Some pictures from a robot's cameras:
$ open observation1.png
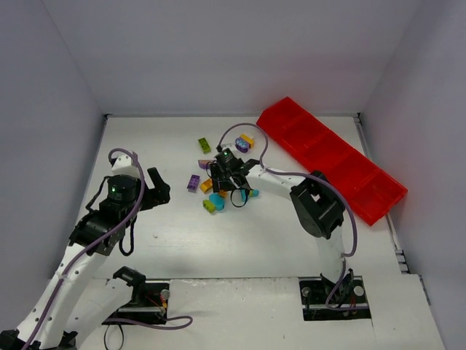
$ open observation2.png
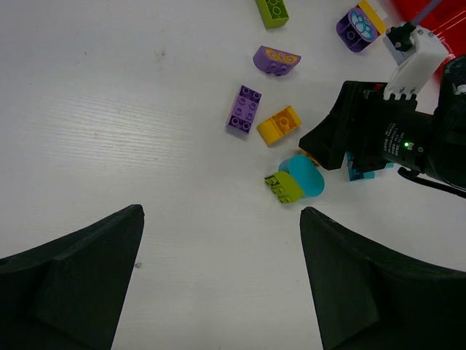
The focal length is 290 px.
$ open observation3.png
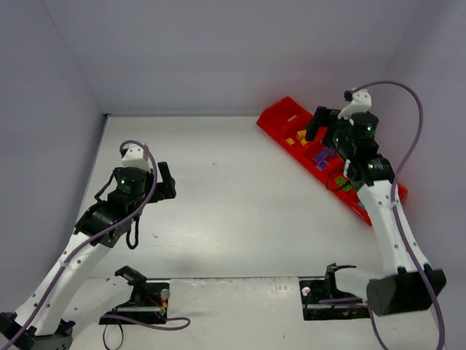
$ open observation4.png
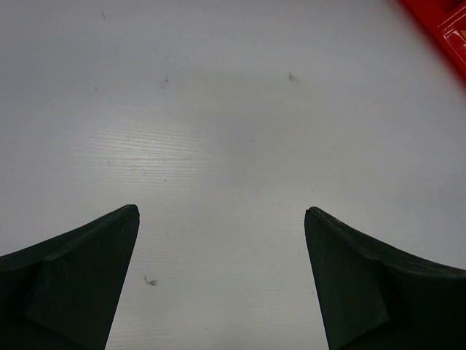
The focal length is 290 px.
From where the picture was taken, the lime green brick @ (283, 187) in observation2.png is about 368 mm away.
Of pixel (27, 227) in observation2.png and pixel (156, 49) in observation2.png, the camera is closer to pixel (27, 227) in observation2.png.
